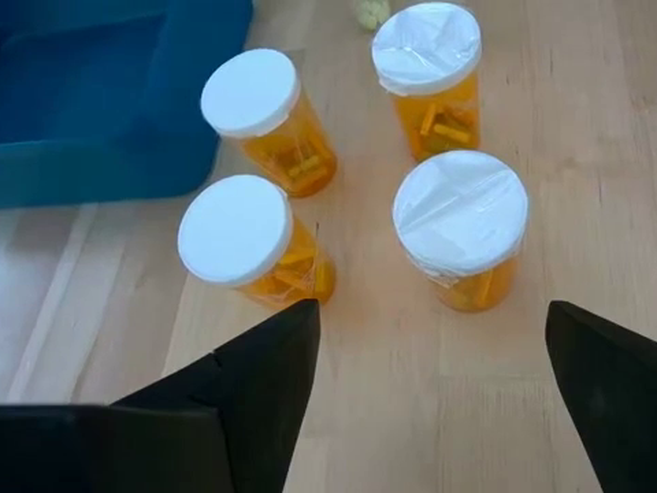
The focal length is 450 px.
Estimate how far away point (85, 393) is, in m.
0.230
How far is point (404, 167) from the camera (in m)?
0.244
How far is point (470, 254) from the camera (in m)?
0.141
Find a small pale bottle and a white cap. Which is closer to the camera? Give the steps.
Small pale bottle: pixel (248, 248), depth ≈ 16.3 cm
White cap: pixel (429, 39), depth ≈ 18.3 cm
Comparison: 16.3 < 18.3
Closer to the camera: small pale bottle
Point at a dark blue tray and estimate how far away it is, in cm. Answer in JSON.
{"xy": [78, 73], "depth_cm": 34.2}
